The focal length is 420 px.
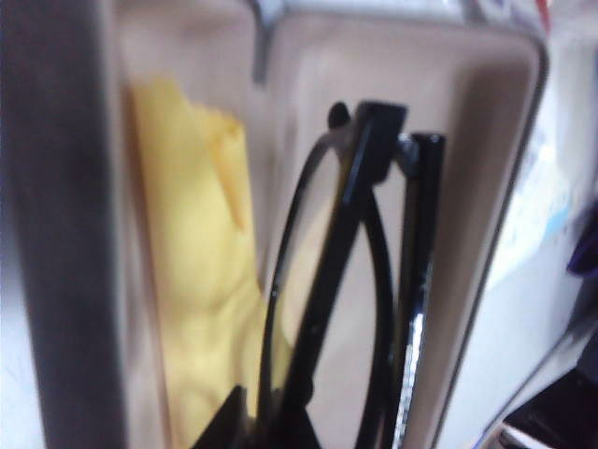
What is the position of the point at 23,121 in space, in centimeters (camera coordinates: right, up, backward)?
(-5.9, 2.2, -8.9)

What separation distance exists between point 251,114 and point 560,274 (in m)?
0.27

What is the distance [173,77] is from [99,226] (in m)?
0.04

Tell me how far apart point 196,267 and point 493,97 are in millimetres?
131

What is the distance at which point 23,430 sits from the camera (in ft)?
0.37

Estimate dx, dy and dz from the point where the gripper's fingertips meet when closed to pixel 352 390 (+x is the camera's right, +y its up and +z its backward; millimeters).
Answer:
(30, -36, -97)

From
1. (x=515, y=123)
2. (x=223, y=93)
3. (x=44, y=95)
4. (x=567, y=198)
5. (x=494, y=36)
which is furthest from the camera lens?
(x=567, y=198)

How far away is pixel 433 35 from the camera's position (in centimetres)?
14.0

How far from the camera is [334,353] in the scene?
17.4cm

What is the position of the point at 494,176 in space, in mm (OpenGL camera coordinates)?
(83, 22, -188)

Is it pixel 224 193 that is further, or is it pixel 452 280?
pixel 452 280

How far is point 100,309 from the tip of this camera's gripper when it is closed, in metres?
0.05

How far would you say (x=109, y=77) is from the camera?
96 mm

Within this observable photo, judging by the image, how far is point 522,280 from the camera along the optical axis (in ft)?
0.85

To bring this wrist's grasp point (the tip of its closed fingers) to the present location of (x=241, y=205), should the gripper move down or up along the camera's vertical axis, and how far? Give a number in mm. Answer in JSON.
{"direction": "up", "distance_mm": 44}

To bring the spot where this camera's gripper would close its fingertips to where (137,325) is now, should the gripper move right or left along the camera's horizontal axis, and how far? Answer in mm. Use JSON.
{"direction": "left", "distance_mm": 39}

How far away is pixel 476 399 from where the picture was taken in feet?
0.93

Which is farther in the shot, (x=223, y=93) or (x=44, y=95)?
(x=223, y=93)

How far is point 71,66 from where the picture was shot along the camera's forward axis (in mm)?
91

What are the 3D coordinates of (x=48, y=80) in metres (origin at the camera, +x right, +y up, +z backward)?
(-0.054, 0.030, -0.090)

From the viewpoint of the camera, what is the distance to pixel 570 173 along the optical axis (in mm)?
234

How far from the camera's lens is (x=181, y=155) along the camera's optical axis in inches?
4.14

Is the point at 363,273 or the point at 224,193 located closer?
the point at 224,193

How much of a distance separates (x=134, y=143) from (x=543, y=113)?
0.574 feet

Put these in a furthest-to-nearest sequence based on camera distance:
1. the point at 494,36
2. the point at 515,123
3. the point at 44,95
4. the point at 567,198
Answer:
the point at 567,198
the point at 515,123
the point at 494,36
the point at 44,95

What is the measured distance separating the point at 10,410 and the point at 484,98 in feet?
0.60
